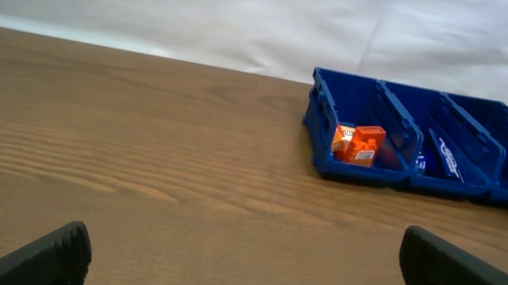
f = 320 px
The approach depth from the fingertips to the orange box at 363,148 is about 10.5 in.
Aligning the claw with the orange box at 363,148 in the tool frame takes 5.1 in to the right and 4.7 in down.
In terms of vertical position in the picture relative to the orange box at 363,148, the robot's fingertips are further down.
